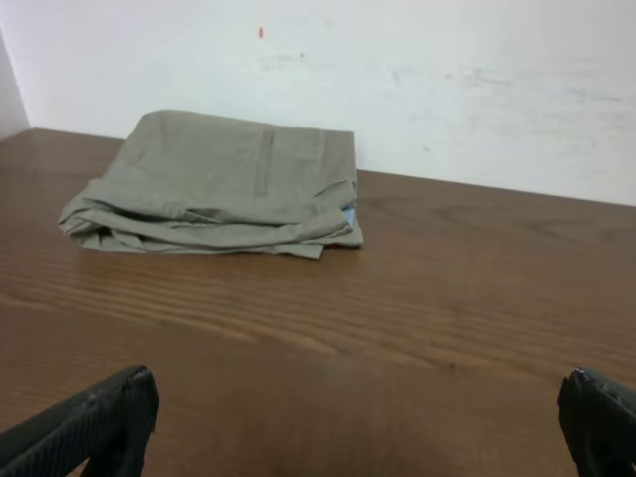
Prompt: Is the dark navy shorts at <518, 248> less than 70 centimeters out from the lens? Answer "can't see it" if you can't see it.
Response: can't see it

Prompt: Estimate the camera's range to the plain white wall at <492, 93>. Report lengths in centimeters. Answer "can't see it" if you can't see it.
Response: 52.7

